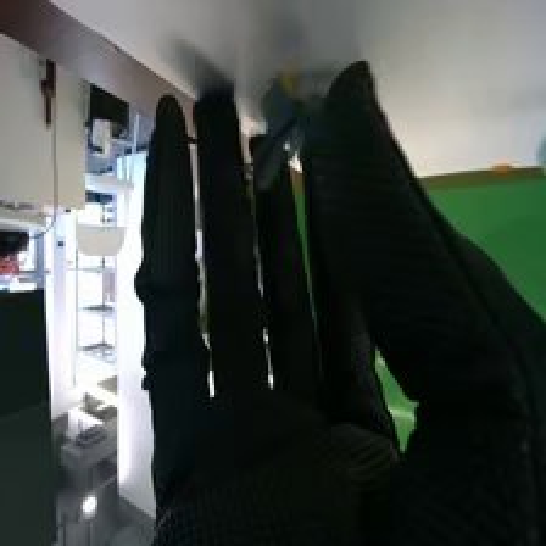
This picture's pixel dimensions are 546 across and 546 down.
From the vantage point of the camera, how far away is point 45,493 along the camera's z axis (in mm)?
669

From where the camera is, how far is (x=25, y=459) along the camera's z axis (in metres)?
0.633

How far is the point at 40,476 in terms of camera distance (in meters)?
0.660

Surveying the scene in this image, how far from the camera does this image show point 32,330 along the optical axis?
657mm

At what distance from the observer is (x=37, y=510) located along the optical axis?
0.653m

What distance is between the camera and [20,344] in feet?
2.074
